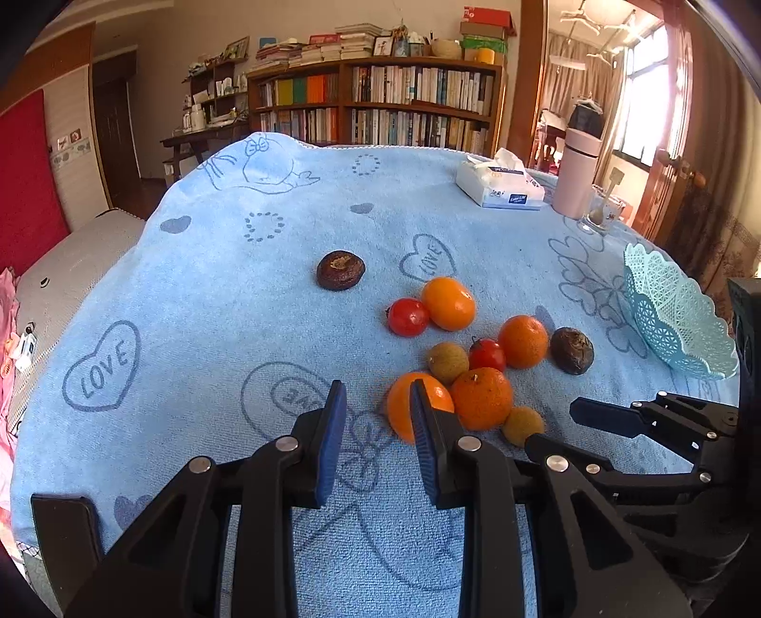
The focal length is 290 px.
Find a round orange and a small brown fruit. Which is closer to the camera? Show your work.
Round orange: at (450, 305), depth ≈ 20.9 cm
Small brown fruit: at (339, 271), depth ≈ 24.0 cm
Compare the depths: 20.9 < 24.0
Closer: round orange
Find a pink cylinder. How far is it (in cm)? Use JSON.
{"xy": [582, 147], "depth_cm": 32.9}
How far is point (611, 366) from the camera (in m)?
0.199
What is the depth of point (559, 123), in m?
3.268
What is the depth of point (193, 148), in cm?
220.4
